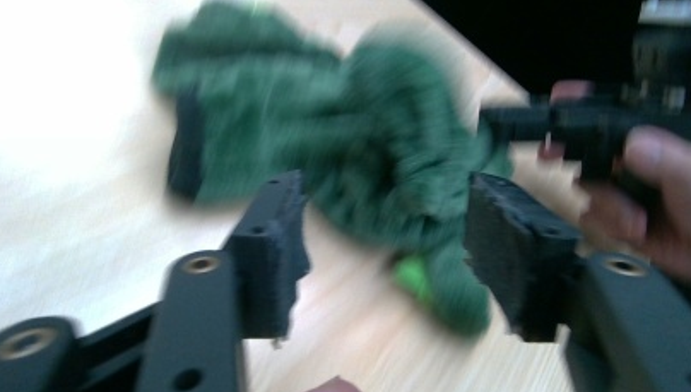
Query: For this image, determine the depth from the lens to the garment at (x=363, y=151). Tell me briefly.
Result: The camera is 208mm from the garment at (x=363, y=151).
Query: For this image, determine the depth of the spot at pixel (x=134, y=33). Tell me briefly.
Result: The camera is 218mm from the spot at pixel (x=134, y=33).
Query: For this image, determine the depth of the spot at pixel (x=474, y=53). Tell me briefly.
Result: The camera is 465mm from the spot at pixel (x=474, y=53).
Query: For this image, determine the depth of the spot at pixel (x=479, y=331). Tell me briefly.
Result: The camera is 184mm from the spot at pixel (x=479, y=331).
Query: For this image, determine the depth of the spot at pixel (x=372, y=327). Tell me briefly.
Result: The camera is 166mm from the spot at pixel (x=372, y=327).
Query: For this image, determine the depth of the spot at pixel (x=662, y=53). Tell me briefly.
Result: The camera is 237mm from the spot at pixel (x=662, y=53).
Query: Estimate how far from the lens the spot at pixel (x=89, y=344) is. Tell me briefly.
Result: I'd estimate 61mm.
